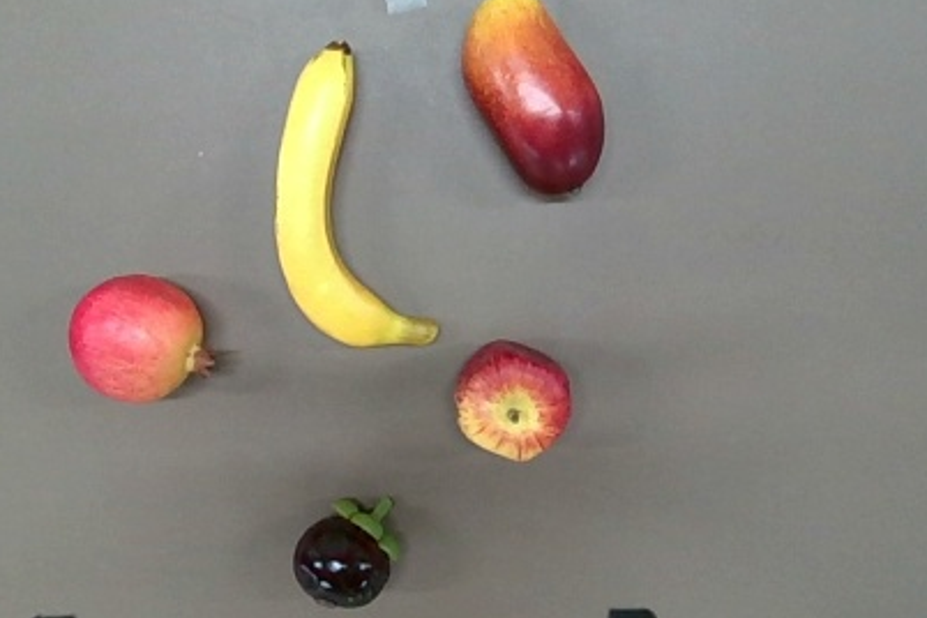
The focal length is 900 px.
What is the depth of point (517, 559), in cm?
59.5
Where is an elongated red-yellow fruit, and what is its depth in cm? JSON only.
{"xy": [533, 91], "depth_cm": 49.0}
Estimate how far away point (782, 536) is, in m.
0.583
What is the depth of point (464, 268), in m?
0.564
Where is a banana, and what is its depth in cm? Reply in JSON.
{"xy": [330, 296], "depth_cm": 53.7}
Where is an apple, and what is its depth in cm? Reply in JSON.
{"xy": [515, 395], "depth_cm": 51.5}
